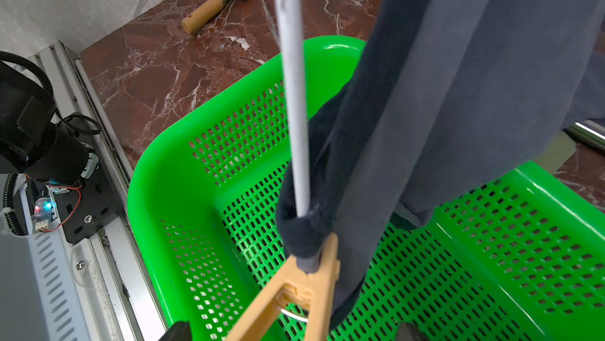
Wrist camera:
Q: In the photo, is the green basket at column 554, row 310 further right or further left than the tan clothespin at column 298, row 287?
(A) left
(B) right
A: (B) right
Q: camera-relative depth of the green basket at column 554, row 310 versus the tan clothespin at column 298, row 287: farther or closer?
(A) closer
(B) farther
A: (B) farther
